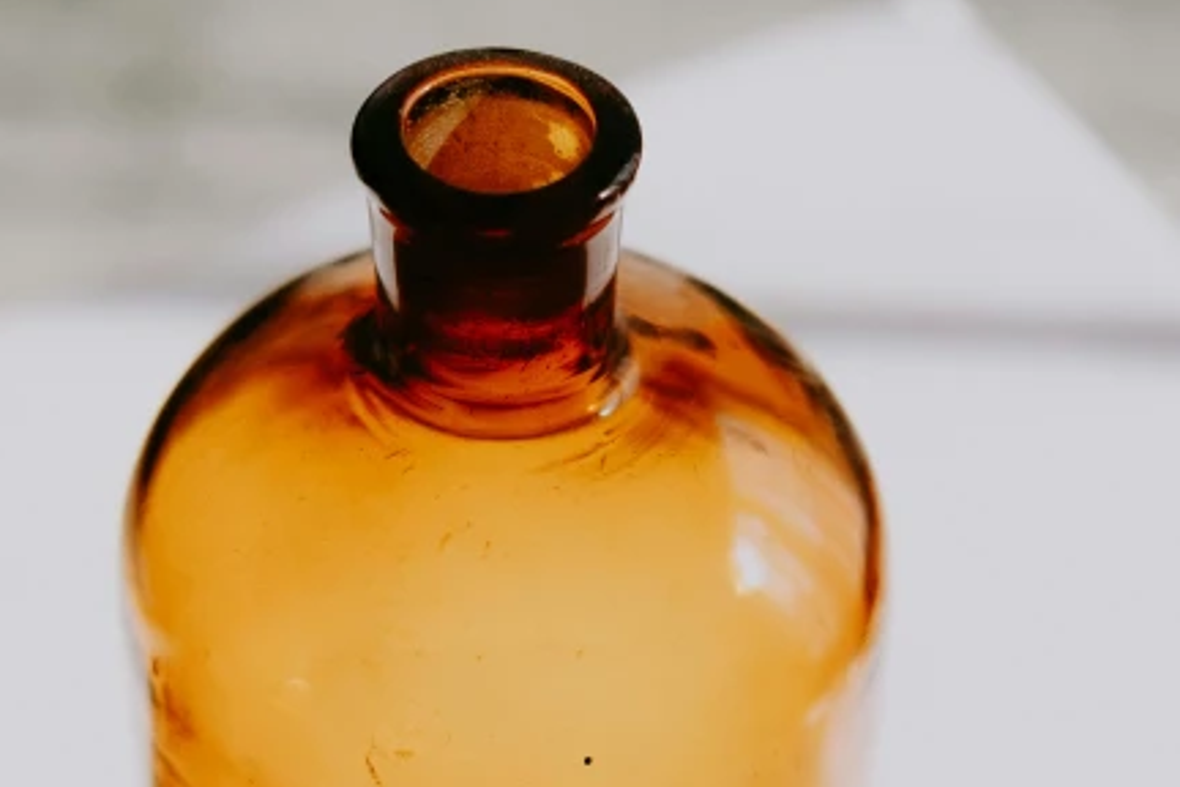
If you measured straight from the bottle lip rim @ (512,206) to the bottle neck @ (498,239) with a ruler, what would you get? About 0.3 cm.
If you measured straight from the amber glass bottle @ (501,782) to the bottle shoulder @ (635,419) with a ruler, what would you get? About 3.8 cm.
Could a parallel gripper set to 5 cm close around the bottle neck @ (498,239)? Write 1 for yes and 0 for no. 1
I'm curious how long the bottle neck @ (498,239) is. About 3.5 cm.
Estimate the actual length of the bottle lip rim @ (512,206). I'd say 2.6 cm.
